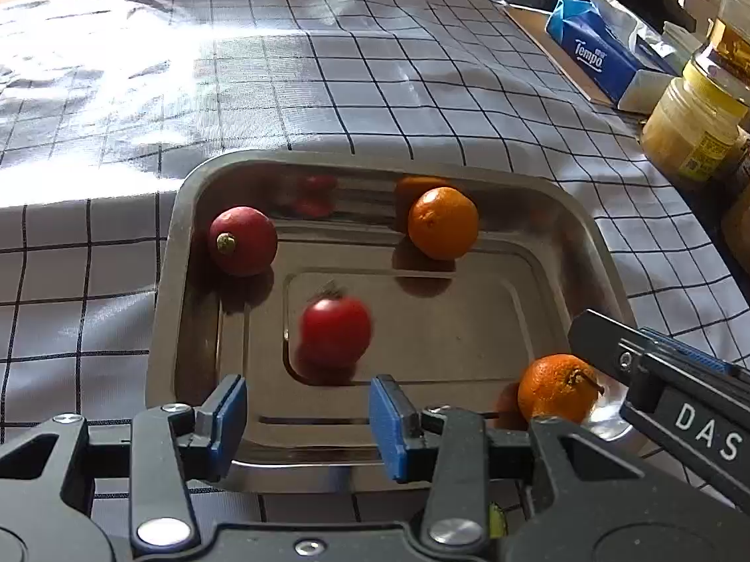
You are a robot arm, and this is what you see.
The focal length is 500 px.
If you removed whichever of the dark red fruit seen at [243, 241] or the mandarin seen at [558, 387] is further right in the image, which would remain?
the dark red fruit
If I crop a thin strip at a time from the left side, which of the orange seen at [443, 223] or the mandarin seen at [558, 387] stays in the picture longer?
the mandarin
Going by the picture, should the blue tissue box seen at [605, 62] be shifted right or left to make it less off-centre?
left
If a cover slid in from the right edge of the image, would the dark red fruit seen at [243, 241] be hidden after or before the orange seen at [443, 223]?
after
